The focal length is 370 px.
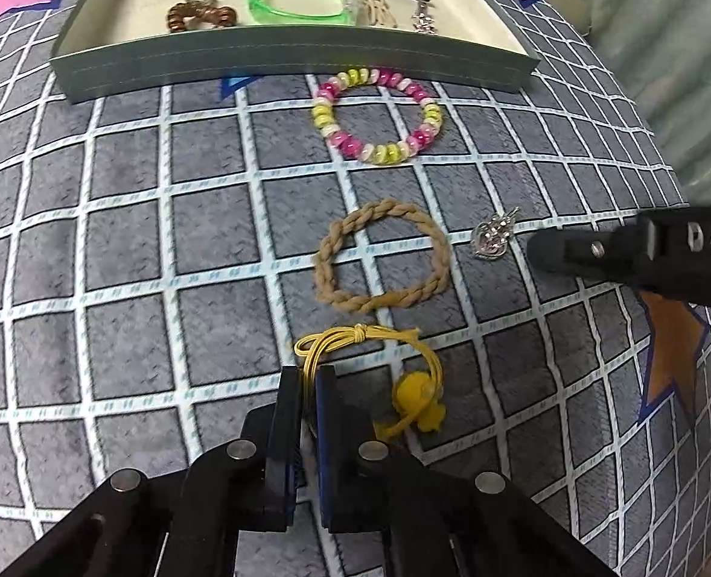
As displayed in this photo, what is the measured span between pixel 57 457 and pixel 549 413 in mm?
209

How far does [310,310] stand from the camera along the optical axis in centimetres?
13.9

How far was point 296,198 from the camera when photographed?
0.153 m

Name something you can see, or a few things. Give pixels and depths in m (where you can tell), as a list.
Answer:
- yellow cord bracelet (369,352)
- pink-and-yellow bead bracelet (378,115)
- grey tray (293,53): 0.163 m
- braided tan bracelet (381,257)

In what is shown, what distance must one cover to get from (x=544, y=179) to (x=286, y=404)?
0.193m

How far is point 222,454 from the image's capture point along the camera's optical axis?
0.233ft

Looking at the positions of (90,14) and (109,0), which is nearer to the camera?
(90,14)

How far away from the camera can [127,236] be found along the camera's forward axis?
0.427ft

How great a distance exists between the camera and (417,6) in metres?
0.232

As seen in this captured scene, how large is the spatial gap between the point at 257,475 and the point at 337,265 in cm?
9.2

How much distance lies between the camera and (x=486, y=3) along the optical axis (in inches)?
8.56

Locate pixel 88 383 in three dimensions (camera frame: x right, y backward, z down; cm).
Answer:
(-9.8, -11.0, 3.7)

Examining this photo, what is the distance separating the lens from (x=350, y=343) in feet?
0.453

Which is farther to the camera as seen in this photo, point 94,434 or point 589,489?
point 589,489

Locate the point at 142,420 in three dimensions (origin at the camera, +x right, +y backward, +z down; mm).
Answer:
(-75, -111, 48)

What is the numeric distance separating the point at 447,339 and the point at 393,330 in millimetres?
25

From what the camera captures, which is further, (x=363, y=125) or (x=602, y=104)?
(x=602, y=104)

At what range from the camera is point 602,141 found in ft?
0.787
